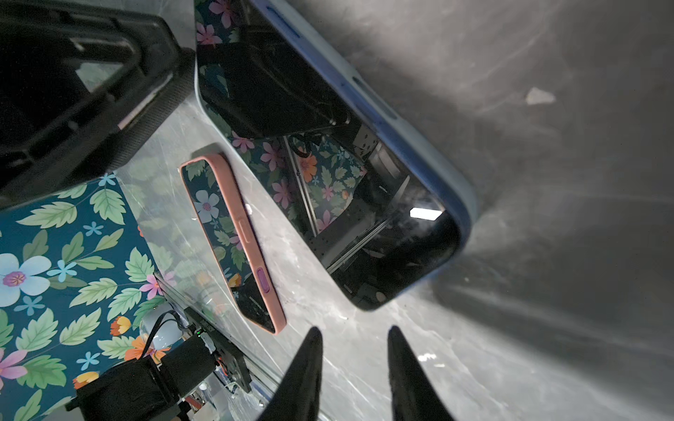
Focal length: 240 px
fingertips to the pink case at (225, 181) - left by 0.09 m, up by 0.02 m and forward by 0.10 m
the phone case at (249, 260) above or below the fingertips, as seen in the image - above
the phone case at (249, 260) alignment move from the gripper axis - left by 0.08 m and down by 0.03 m
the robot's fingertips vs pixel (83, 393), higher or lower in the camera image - higher
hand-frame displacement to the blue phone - left by 0.03 m, up by 0.08 m and forward by 0.05 m
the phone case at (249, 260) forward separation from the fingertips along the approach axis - 0.08 m
